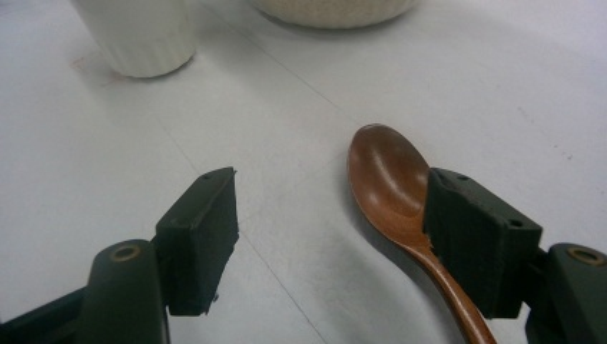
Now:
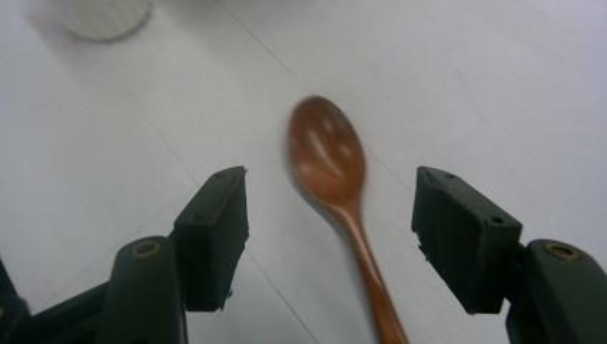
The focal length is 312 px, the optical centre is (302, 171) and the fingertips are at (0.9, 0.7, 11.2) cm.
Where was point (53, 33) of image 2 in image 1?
[93, 73]
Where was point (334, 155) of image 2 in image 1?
[406, 186]
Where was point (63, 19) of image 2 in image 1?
[107, 56]
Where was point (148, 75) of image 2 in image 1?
[185, 109]
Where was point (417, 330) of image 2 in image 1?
out of view
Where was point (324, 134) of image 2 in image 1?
[392, 162]
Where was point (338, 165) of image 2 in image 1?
[414, 197]
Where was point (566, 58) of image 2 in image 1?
out of view
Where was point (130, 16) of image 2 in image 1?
[177, 57]
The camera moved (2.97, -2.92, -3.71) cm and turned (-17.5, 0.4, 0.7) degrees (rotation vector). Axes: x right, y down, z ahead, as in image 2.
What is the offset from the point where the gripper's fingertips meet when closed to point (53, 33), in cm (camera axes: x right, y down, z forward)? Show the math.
Same point in image 1: (93, 73)
Lens distortion: small
Corrected for the turn = (93, 73) rotated by (17.5, -0.4, -0.7) degrees = (53, -45)
Shift in y = -45 - 33 = -78 px
Pixels from centre = -45 - 171 = -216 px
Depth = (focal length * move down - pixels from centre * move ahead) / shift = (312 * (-2.92) - (-216) * (-3.71)) / (-78) = (-911.04 - 801.36) / (-78) = -1712.4 / (-78) = 22.0 cm
Right of the camera: about -17.8 cm
Down from the camera: about -9.8 cm
Offset = (right, down, depth) - fingertips = (-17.8, -9.8, 22.0) - (0.9, 0.7, 11.2) = (-18.7, -10.5, 10.8) cm
If I closed now, would that point be between the fingertips? no
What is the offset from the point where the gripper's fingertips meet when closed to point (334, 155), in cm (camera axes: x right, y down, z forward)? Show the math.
Same point in image 1: (406, 186)
Lens distortion: small
Corrected for the turn = (406, 186) rotated by (17.5, -0.4, -0.7) degrees = (407, 88)
Shift in x = 407 - 334 = 73 px
Pixels from centre = 407 - 302 = 105 px
Depth = (focal length * move right - pixels from centre * move ahead) / shift = (312 * 2.97 - 105 * (-3.71)) / 73 = (926.64 - (-389.55)) / 73 = 1316.19 / 73 = 18.0 cm
Right of the camera = (x - centre x) * depth / focal length = (334 - 302) * 18.0 / 312 = 1.8 cm
Down from the camera = (y - centre y) * depth / focal length = (155 - 171) * 18.0 / 312 = -0.9 cm
Offset = (right, down, depth) - fingertips = (1.8, -0.9, 18.0) - (0.9, 0.7, 11.2) = (0.9, -1.6, 6.8) cm
If I closed now, would that point be between the fingertips? no
